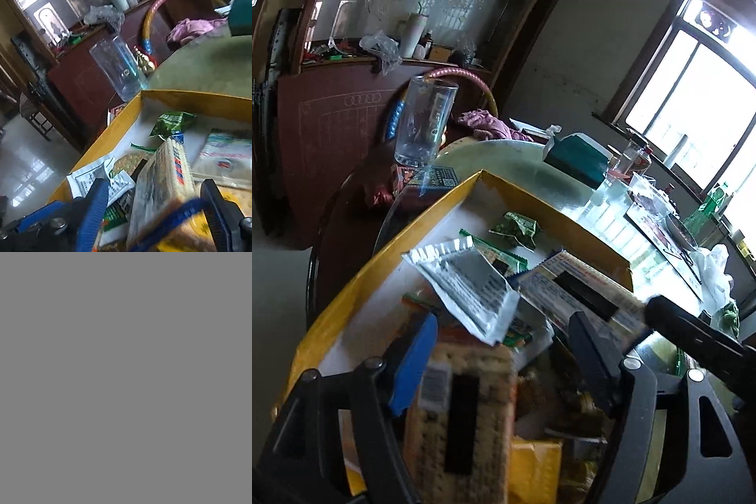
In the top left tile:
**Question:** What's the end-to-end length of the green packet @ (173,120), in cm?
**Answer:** about 6.1cm

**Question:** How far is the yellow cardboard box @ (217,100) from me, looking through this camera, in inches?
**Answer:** about 9.4in

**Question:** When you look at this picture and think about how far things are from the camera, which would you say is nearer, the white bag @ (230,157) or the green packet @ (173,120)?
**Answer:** the white bag

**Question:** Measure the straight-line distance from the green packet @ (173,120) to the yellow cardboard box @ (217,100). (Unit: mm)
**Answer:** about 61mm

